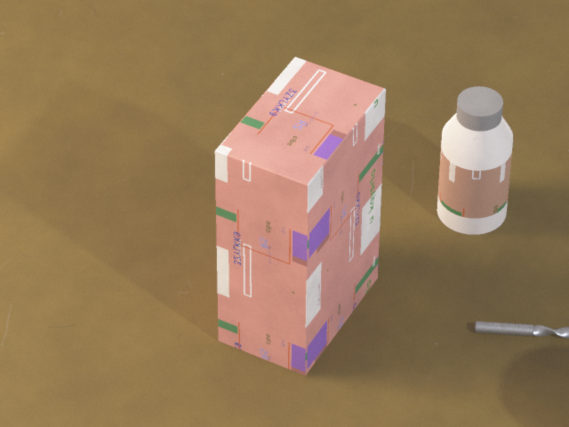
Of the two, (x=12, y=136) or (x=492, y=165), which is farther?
(x=12, y=136)

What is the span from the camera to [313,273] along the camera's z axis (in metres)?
1.535

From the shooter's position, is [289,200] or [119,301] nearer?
[289,200]

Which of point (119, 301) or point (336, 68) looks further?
point (336, 68)

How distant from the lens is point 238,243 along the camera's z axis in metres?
1.538

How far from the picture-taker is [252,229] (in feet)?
4.997

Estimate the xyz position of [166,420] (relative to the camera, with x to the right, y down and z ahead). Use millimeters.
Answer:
(-74, 129, 1560)

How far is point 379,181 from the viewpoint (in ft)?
5.206

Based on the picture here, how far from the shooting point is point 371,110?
1528mm

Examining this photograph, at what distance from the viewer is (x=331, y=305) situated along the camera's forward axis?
5.201ft

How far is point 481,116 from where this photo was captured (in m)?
1.622

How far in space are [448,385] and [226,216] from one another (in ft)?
0.604

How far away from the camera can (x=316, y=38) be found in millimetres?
1834

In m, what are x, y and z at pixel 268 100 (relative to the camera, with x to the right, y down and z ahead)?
(-0.010, -0.069, 1.529)

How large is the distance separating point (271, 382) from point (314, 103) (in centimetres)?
18.5

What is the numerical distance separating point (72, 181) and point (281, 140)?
0.261 meters

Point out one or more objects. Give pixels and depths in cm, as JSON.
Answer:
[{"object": "box", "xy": [299, 213], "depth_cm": 149.4}]

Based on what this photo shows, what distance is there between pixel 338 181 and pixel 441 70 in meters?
0.312
